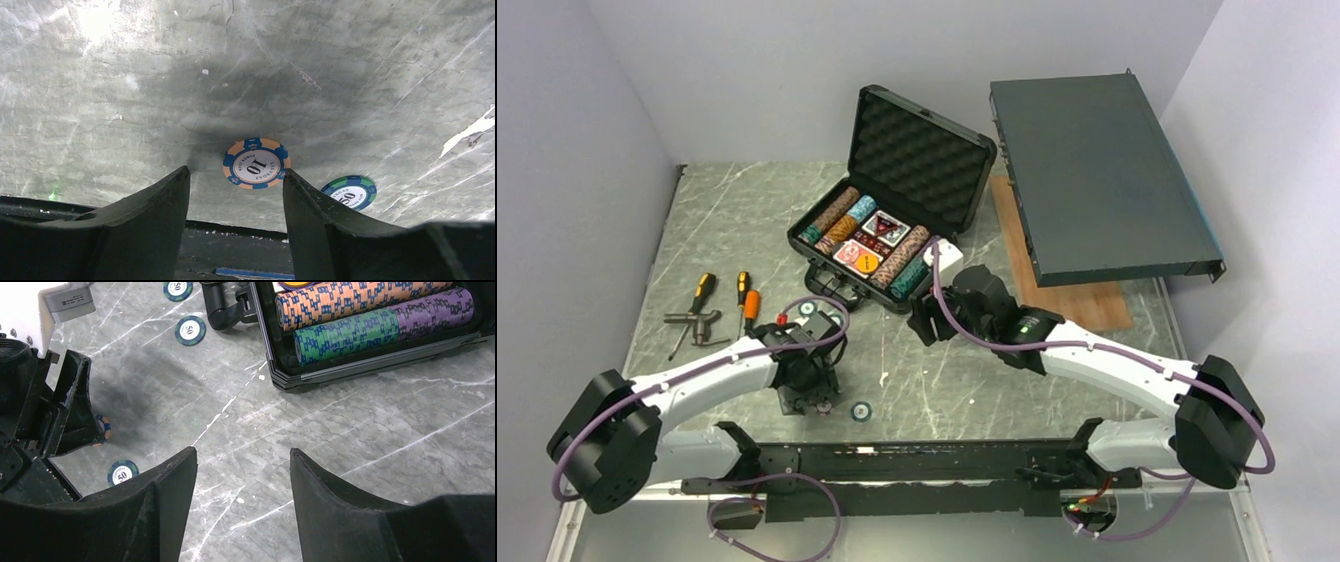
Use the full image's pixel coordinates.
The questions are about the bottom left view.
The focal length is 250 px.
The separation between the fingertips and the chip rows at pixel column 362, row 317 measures 191 millimeters.
